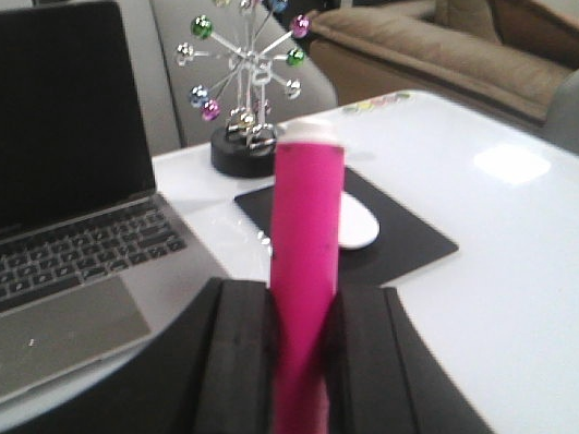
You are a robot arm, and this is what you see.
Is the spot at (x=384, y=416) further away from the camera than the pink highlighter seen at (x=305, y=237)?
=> nope
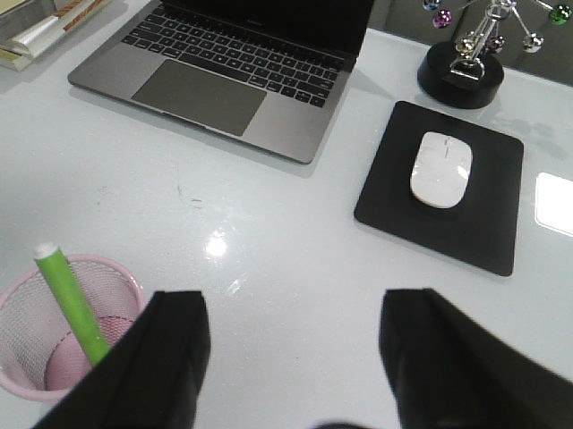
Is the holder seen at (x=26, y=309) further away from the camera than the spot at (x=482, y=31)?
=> nope
